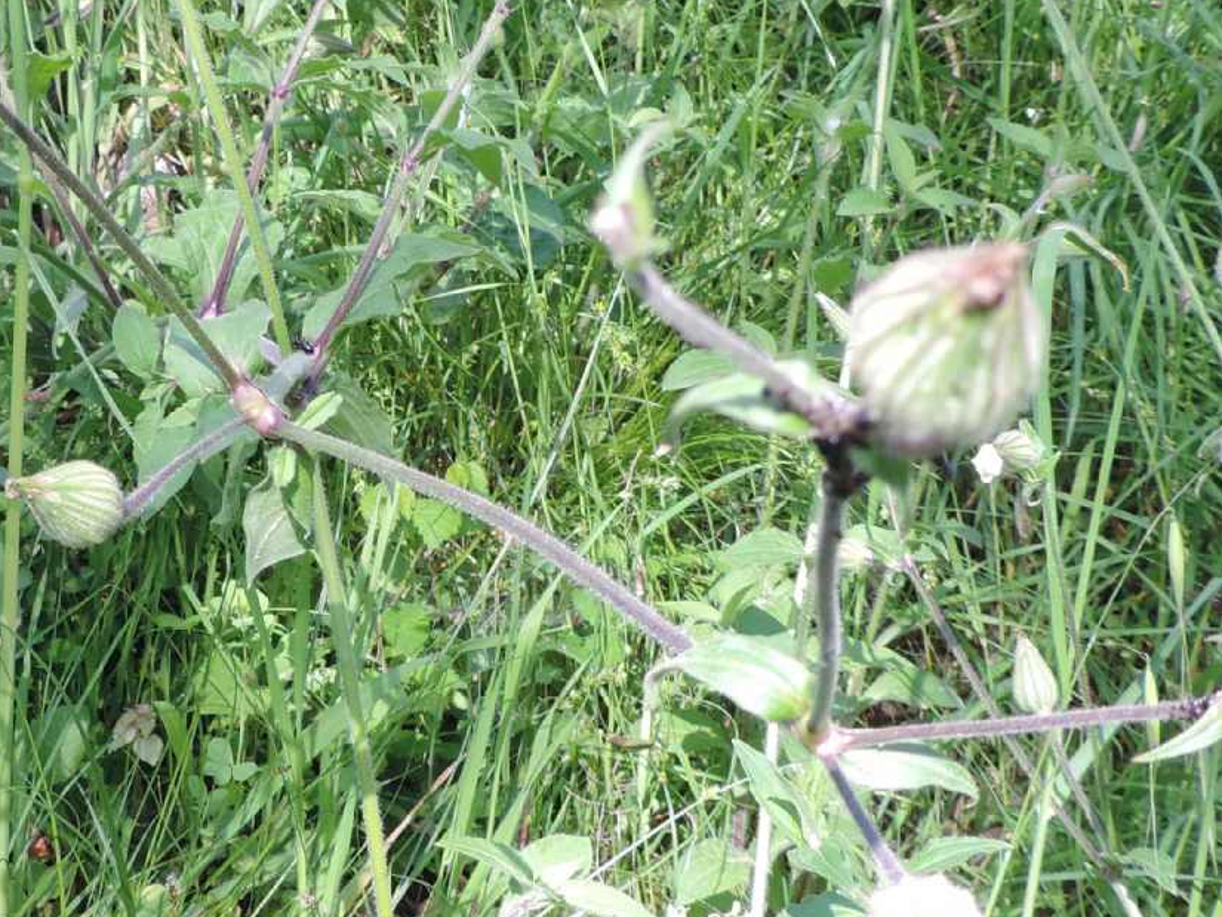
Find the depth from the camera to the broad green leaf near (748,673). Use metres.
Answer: 0.23 meters
